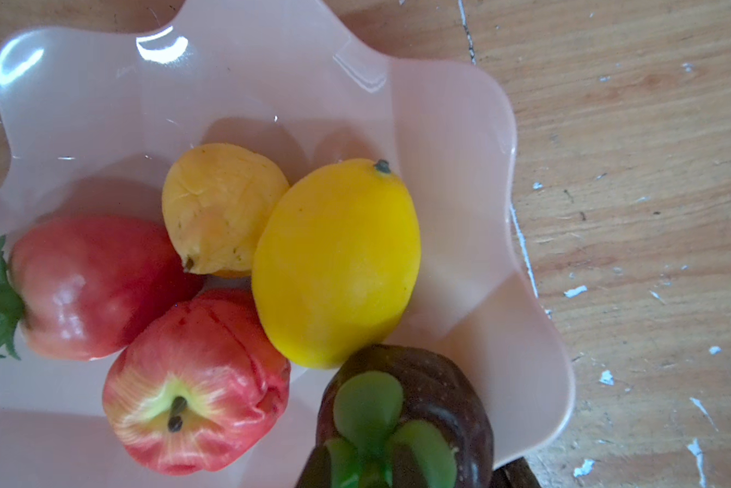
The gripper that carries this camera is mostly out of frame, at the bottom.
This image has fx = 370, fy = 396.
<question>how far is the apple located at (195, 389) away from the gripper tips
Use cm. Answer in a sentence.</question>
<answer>The apple located at (195, 389) lies roughly 6.8 centimeters from the fingertips.</answer>
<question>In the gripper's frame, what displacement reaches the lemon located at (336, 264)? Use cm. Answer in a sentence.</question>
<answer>The TCP reaches the lemon located at (336, 264) after a tool-frame translation of 0.6 centimeters to the left, 3.1 centimeters up and 4.5 centimeters forward.</answer>
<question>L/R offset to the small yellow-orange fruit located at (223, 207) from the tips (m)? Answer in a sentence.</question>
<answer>The lateral shift required before the jaws line up with the small yellow-orange fruit located at (223, 207) is 0.051 meters to the left.</answer>
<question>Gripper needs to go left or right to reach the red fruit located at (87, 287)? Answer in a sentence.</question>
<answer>To line up with the red fruit located at (87, 287), the gripper must shift left.</answer>
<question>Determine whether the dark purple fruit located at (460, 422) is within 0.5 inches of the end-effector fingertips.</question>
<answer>No</answer>
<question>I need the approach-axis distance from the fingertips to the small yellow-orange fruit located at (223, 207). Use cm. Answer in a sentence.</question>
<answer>Projected onto the approach axis, the distance from the fingertips to the small yellow-orange fruit located at (223, 207) comes to 7.3 centimeters.</answer>
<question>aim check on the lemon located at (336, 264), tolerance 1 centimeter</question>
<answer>No</answer>
